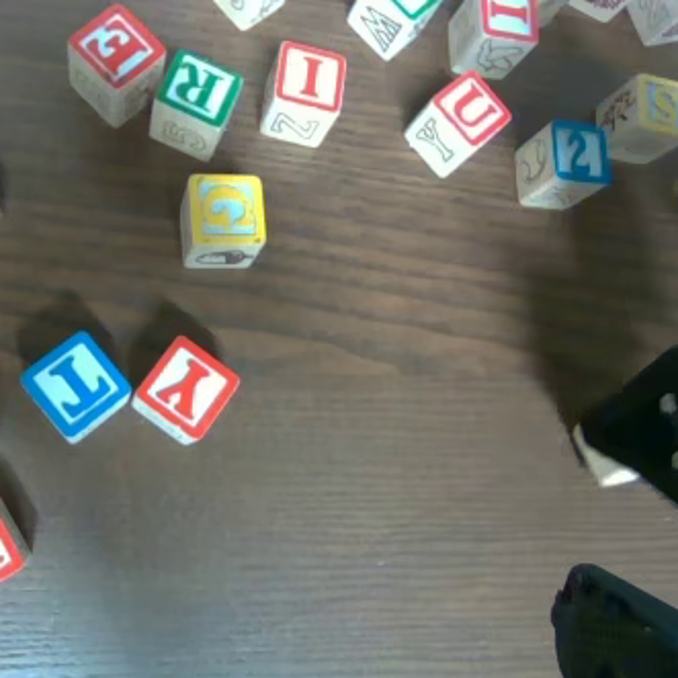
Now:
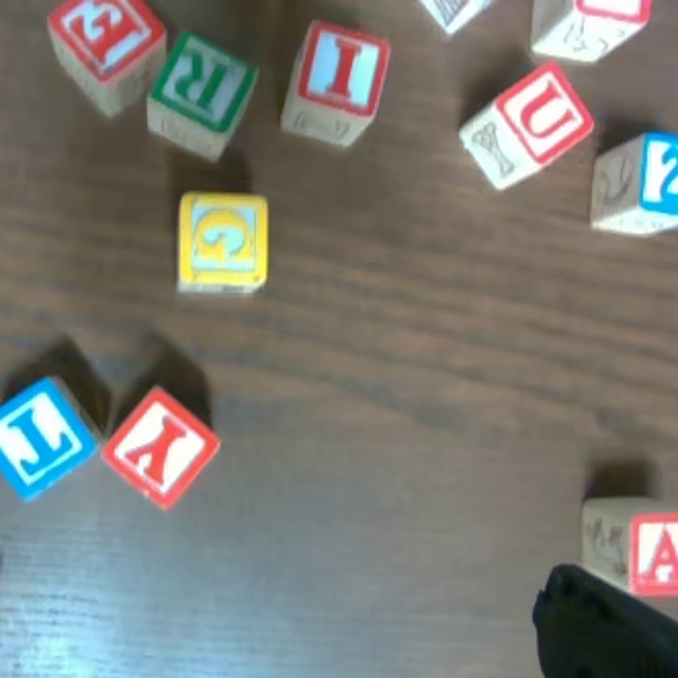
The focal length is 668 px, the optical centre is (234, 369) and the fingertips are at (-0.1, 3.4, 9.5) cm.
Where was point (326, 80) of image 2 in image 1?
[298, 85]
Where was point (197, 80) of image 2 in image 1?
[194, 86]
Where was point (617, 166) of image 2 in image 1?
[533, 152]
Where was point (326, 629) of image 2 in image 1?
[343, 563]
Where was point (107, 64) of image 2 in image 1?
[120, 75]
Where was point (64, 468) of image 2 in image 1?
[103, 408]
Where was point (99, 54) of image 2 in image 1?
[112, 67]
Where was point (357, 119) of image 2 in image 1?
[326, 116]
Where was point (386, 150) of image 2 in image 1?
[347, 149]
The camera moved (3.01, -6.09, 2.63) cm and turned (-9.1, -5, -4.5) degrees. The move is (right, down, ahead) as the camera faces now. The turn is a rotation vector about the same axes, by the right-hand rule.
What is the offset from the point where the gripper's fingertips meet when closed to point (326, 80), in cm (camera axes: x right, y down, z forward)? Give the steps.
In image 1: (298, 85)
Lens distortion: small
Corrected for the turn = (298, 85) rotated by (9.1, 5, 4.5) degrees = (395, -47)
Disparity in y = -47 − 80 = -127 px
Pixels from centre = -47 − 369 = -416 px
Depth = (focal length × move down − pixels from centre × move ahead) / disparity = (668 × (-6.09) − (-416) × 2.63) / (-127) = (-4068.12 − (-1094.08)) / (-127) = -2974.04 / (-127) = 23.4 cm
Right of the camera = (x − centre x) × depth / focal length = (326 − 234) × 23.4 / 668 = 3.2 cm
Down from the camera = (y − centre y) × depth / focal length = (80 − 369) × 23.4 / 668 = -10.1 cm
From the fingertips = (right, down, depth) − fingertips = (3.2, -10.1, 23.4) − (-0.1, 3.4, 9.5) = (3.3, -13.5, 13.9) cm
Between the fingers? no
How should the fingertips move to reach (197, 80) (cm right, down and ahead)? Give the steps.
In image 1: (194, 86)
Lens distortion: small
Corrected for the turn = (194, 86) rotated by (9.1, 5, 4.5) degrees = (280, -50)
Disparity in y = -50 − 80 = -130 px
Pixels from centre = -50 − 369 = -419 px
Depth = (focal length × move down − pixels from centre × move ahead) / disparity = (668 × (-6.09) − (-419) × 2.63) / (-130) = (-4068.12 − (-1101.97)) / (-130) = -2966.15 / (-130) = 22.8 cm
Right of the camera = (x − centre x) × depth / focal length = (197 − 234) × 22.8 / 668 = -1.3 cm
Down from the camera = (y − centre y) × depth / focal length = (80 − 369) × 22.8 / 668 = -9.9 cm
From the fingertips = (right, down, depth) − fingertips = (-1.3, -9.9, 22.8) − (-0.1, 3.4, 9.5) = (-1.2, -13.3, 13.3) cm
Between the fingers? no
